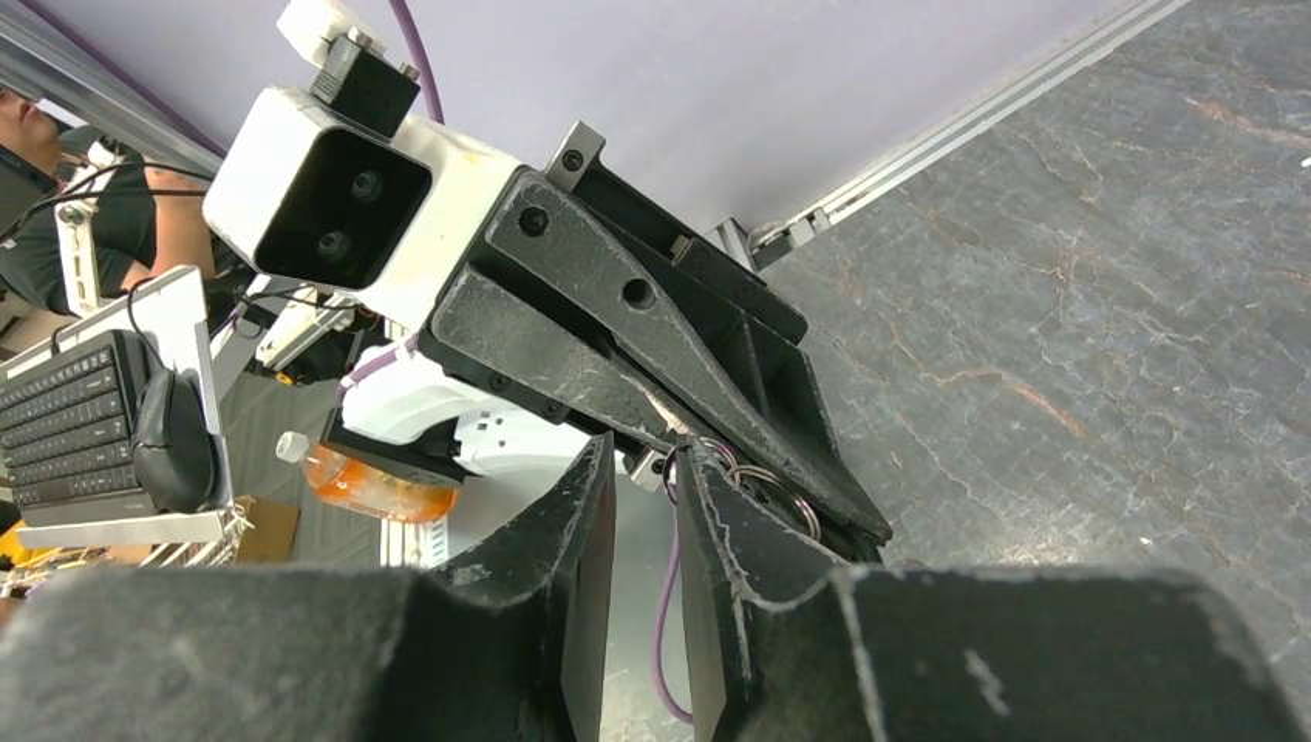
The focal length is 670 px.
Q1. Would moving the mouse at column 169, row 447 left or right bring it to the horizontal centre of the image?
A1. Right

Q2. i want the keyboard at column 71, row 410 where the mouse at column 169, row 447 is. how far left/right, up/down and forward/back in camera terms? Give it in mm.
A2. 151 mm to the right; 19 mm down; 98 mm back

